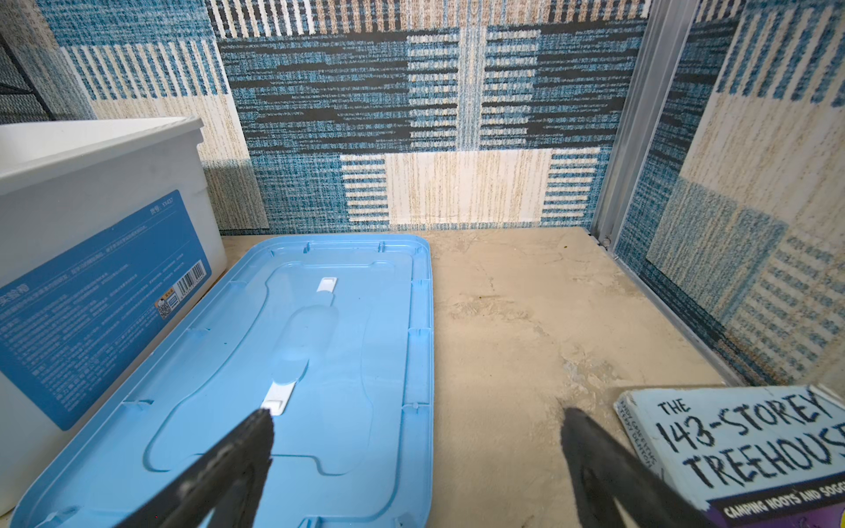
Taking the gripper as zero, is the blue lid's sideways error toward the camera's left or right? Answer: left
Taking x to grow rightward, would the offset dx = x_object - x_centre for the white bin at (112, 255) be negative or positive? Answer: negative
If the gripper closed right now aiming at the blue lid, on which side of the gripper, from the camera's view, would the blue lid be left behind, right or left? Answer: left
